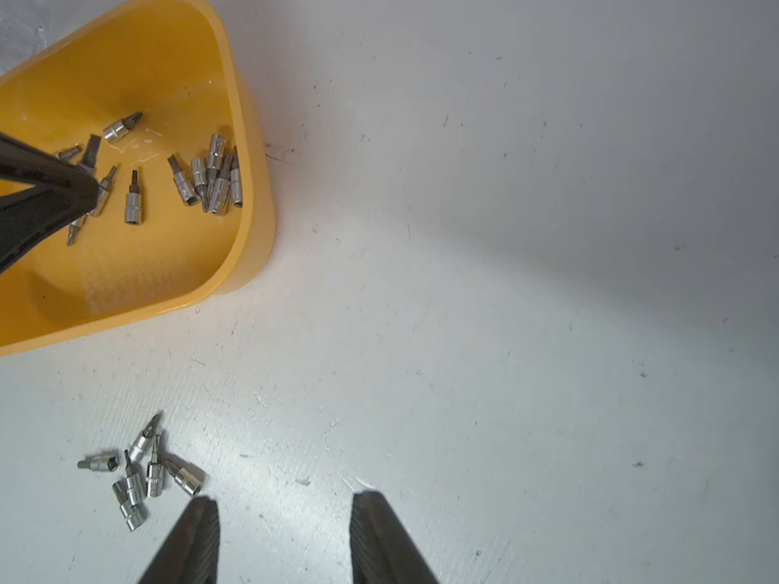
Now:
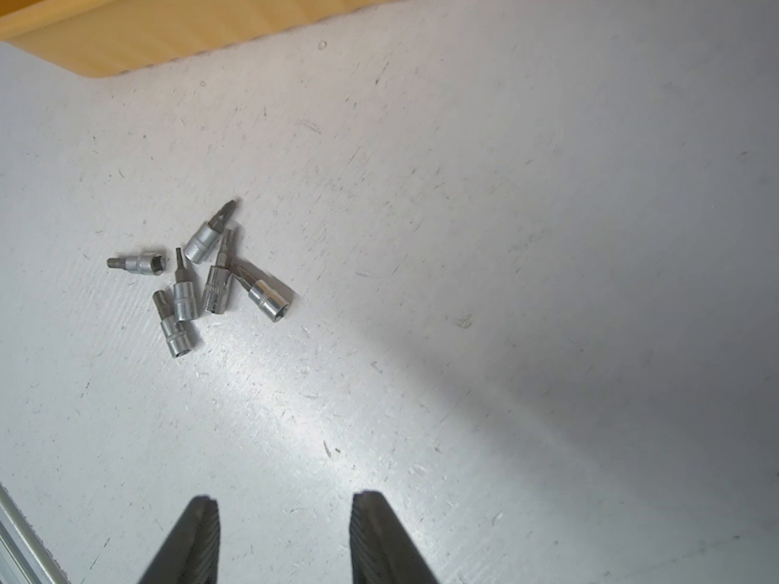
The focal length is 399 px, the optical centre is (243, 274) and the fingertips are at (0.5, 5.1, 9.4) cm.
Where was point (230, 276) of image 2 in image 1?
[162, 468]
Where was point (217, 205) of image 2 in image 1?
[148, 417]
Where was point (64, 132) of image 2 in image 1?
[37, 369]
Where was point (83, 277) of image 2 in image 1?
[61, 475]
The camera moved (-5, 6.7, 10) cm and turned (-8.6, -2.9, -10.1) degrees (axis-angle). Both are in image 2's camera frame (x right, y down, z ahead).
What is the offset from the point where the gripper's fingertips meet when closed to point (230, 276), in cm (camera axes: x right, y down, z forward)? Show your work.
In image 1: (162, 468)
Lens distortion: small, but non-square pixels can throw off triangulation
Depth: about 18.1 cm
Right of the camera = (x - centre x) * depth / focal length = (230 - 243) * 18.1 / 399 = -0.6 cm
Down from the camera = (y - centre y) * depth / focal length = (276 - 274) * 18.1 / 399 = 0.1 cm
From the fingertips = (right, down, depth) - fingertips = (-0.6, 0.1, 18.1) - (0.5, 5.1, 9.4) = (-1.1, -5.0, 8.7) cm
Is that point where the fingertips would close? no
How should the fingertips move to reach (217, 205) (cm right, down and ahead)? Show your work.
In image 1: (148, 417)
Lens distortion: small, but non-square pixels can throw off triangulation
Depth: about 18.5 cm
Right of the camera: about -1.2 cm
Down from the camera: about -3.0 cm
From the fingertips = (right, down, depth) - fingertips = (-1.2, -3.0, 18.5) - (0.5, 5.1, 9.4) = (-1.7, -8.1, 9.1) cm
Is that point where the fingertips would close? no
